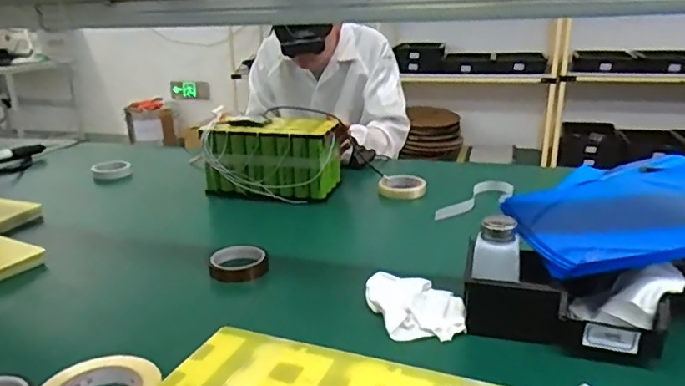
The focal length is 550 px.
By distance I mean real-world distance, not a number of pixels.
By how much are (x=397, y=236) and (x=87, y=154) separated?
892 mm

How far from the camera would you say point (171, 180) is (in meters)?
1.367

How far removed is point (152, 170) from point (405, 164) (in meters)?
0.634

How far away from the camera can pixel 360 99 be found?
1421 millimetres

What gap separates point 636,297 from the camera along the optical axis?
59.1cm

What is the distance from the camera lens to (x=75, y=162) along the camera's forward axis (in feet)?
4.639

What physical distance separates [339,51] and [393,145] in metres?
0.282

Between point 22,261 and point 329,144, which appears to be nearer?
point 22,261

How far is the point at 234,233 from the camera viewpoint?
111.6cm

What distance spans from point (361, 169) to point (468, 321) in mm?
648

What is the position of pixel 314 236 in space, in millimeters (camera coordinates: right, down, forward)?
(-57, 89, 1131)

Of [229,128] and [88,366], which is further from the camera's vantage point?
[229,128]

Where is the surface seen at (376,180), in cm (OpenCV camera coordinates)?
(7.4, -2.7, 119.5)

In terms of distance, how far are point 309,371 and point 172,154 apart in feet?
3.593

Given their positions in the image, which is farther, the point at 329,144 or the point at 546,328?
the point at 329,144

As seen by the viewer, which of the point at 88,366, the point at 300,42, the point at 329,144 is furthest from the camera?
the point at 300,42

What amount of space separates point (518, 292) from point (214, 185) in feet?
2.448

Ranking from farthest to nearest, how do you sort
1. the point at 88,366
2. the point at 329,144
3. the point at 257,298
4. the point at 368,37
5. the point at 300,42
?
the point at 368,37, the point at 300,42, the point at 329,144, the point at 257,298, the point at 88,366

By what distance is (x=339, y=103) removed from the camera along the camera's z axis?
4.796 ft

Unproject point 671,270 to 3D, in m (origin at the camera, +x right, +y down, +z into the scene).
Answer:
(0.368, 0.087, 0.623)

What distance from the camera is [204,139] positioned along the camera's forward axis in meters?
1.133

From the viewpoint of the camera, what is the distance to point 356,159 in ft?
4.237

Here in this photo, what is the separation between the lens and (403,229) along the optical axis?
3.700 feet
